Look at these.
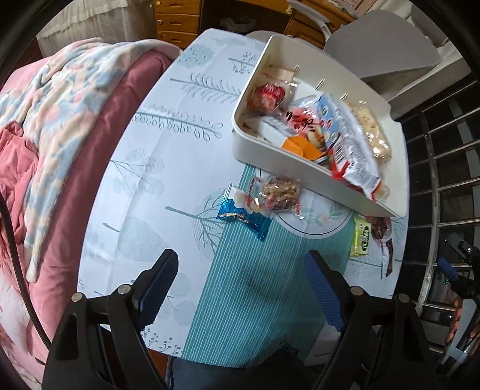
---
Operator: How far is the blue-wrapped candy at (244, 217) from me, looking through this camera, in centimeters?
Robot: 23.6cm.
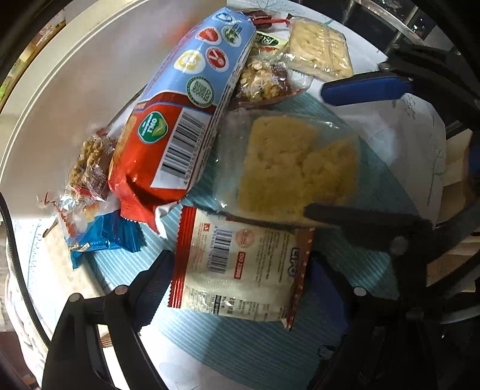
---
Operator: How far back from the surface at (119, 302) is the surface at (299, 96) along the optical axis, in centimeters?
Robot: 6.3cm.
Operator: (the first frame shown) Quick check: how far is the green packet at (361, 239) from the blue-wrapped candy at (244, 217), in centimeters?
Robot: 22.5cm.
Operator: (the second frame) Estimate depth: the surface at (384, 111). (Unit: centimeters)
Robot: 11.9cm.
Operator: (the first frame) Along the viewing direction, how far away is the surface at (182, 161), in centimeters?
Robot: 25.4cm.
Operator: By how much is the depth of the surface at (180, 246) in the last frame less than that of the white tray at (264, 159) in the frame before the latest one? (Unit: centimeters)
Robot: 12.5cm.
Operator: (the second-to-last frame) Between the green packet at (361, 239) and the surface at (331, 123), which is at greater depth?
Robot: The green packet at (361, 239).
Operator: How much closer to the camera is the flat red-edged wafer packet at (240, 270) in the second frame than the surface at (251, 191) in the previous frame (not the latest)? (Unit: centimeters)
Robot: 14.7cm.
